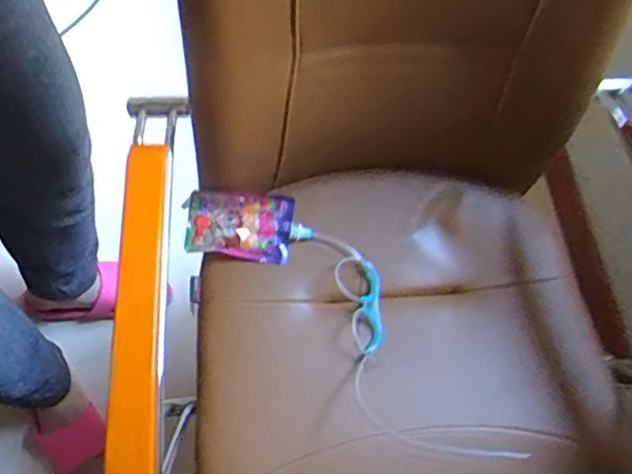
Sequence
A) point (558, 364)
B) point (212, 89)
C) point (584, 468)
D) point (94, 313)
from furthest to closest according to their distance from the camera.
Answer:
point (94, 313) → point (558, 364) → point (584, 468) → point (212, 89)

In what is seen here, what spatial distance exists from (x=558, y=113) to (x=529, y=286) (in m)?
0.22

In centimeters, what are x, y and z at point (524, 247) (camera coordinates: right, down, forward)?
(26.8, 1.4, 71.2)

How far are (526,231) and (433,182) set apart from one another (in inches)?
5.33

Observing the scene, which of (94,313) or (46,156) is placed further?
(94,313)

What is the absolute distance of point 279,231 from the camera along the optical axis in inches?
26.61

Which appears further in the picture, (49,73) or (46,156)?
(46,156)

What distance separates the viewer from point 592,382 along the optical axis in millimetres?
647

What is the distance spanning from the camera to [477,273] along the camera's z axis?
69.4 cm

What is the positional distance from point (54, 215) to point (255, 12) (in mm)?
449

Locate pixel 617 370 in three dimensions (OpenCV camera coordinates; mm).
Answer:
(359, 159, 658)

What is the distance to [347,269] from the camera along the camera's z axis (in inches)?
26.84

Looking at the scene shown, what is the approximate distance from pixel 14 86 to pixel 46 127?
0.07 m

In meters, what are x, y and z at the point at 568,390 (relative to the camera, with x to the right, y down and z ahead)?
(0.292, 0.178, 0.640)

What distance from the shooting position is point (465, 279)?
2.273ft

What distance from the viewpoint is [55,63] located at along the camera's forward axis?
24.25 inches

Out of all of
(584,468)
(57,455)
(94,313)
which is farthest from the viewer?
(94,313)

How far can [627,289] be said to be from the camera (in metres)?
1.07

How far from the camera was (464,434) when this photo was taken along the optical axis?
0.61 meters

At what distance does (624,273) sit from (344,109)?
71.0cm

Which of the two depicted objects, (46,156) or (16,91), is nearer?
(16,91)

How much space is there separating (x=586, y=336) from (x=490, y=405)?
0.524 feet

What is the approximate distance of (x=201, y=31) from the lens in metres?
0.48
